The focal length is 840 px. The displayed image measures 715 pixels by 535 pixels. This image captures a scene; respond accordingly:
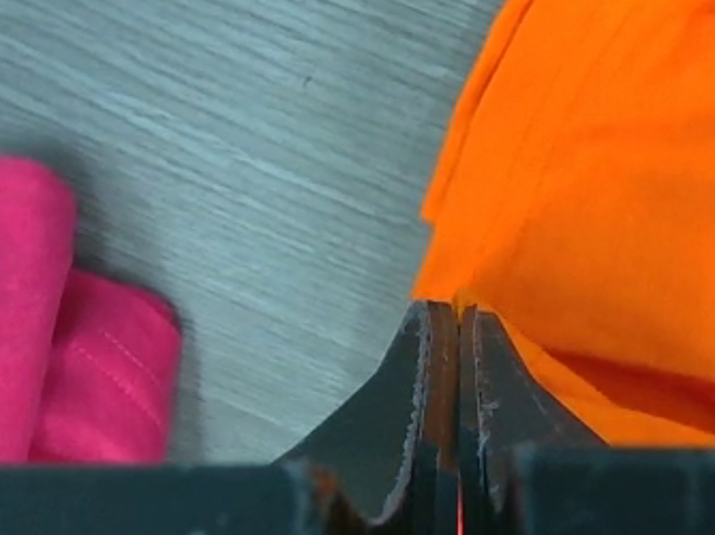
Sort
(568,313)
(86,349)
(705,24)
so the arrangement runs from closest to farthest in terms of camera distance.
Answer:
(705,24) < (568,313) < (86,349)

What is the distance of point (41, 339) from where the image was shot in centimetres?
21.0

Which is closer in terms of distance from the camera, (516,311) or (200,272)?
(516,311)

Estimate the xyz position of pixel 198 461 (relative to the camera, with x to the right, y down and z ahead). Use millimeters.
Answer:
(-44, 54, 248)

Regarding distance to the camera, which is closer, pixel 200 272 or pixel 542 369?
pixel 542 369

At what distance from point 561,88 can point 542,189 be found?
24 mm

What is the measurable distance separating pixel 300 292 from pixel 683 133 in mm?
106

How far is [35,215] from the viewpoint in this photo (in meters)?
0.22

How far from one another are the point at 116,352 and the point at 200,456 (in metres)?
0.04

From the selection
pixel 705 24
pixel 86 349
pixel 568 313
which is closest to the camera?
pixel 705 24

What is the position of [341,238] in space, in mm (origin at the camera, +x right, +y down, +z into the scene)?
(-4, -8, 222)

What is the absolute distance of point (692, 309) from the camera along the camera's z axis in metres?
0.19

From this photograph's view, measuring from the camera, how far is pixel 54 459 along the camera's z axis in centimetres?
21.8

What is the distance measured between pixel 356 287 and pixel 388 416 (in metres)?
0.13

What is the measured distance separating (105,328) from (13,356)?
0.083ft

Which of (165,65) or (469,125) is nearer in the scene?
(469,125)

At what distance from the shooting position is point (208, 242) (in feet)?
0.76

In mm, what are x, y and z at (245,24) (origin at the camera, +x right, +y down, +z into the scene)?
(-28, -62, 215)

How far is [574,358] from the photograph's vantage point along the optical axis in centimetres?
20.4

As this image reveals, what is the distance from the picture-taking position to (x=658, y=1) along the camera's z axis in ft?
0.58

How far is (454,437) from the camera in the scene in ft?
0.30

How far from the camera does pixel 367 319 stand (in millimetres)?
226

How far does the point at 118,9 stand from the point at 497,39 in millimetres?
100
